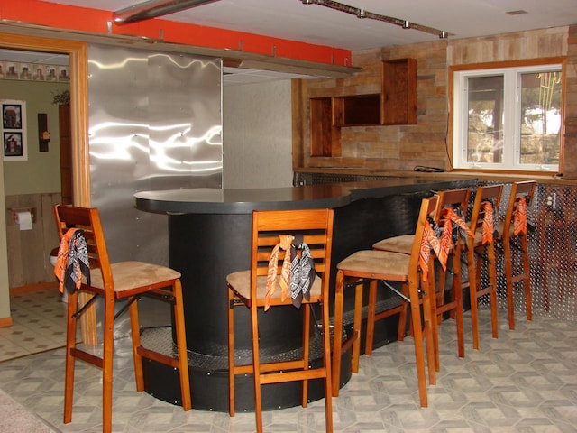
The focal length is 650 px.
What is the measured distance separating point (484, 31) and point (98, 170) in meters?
3.30

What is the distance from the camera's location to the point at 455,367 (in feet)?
13.1

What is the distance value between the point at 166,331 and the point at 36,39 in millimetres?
2034

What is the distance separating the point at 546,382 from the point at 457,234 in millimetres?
995

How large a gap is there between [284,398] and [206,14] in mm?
2770

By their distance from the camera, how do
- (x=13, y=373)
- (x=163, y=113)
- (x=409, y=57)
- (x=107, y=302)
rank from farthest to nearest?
(x=409, y=57)
(x=163, y=113)
(x=13, y=373)
(x=107, y=302)

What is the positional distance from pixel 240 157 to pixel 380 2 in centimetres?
352

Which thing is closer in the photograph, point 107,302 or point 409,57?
point 107,302

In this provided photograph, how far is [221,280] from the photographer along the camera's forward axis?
344cm

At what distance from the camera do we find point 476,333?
4.30 metres

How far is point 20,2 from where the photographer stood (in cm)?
403

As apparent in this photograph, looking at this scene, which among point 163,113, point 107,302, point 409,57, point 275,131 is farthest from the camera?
point 275,131

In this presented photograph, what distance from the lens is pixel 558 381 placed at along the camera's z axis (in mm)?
3768

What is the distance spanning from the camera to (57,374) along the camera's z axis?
154 inches

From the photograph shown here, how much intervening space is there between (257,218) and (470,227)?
1.92m

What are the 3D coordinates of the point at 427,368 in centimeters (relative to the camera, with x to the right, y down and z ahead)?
(85, 93, 395)

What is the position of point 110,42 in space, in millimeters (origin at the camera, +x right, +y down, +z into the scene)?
(-1206, -1175, 4371)

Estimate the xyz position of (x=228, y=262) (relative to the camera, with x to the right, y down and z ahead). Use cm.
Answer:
(-32, 25, 342)

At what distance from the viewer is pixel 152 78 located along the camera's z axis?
4.75m

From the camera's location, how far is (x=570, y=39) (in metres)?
5.07

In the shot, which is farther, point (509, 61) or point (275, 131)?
point (275, 131)

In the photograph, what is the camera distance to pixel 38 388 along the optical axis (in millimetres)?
3723

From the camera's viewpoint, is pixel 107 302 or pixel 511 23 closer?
pixel 107 302
